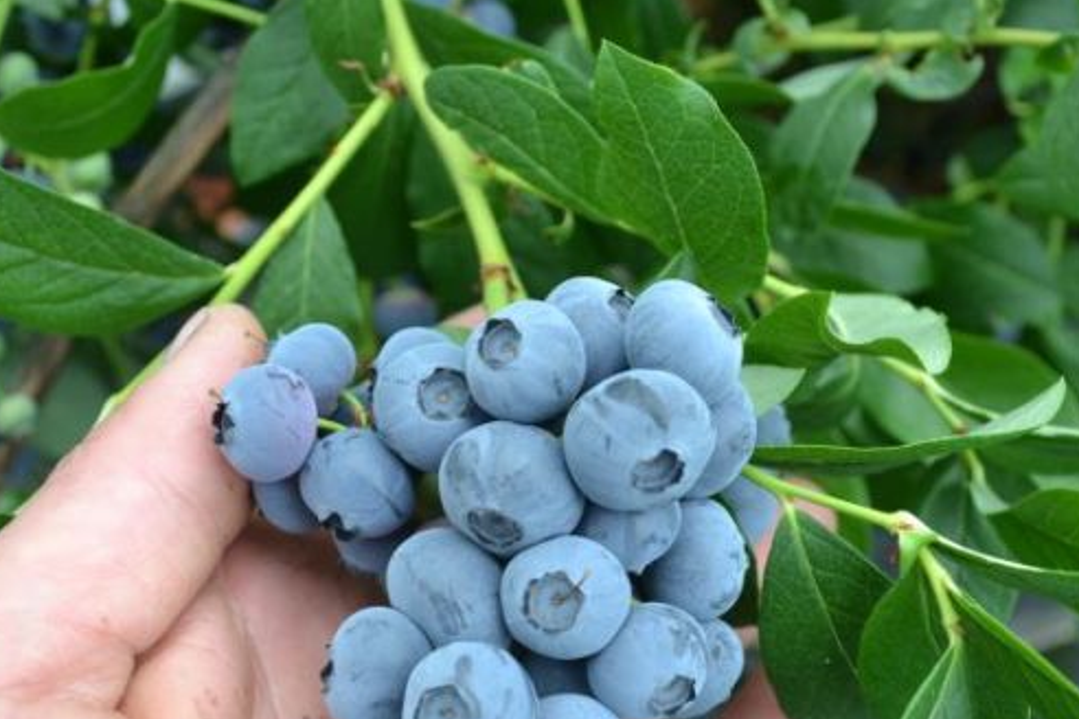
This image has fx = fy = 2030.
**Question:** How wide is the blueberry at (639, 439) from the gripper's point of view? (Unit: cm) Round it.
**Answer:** Around 2cm, I'd say.

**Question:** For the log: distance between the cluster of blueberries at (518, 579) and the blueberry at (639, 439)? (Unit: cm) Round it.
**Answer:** I get 2cm.

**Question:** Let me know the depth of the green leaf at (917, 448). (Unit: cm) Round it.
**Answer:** It's roughly 26cm from the lens.

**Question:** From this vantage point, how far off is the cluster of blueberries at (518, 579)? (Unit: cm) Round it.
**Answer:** About 25cm from the camera.

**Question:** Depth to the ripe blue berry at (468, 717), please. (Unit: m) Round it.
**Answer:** Depth: 0.24m.

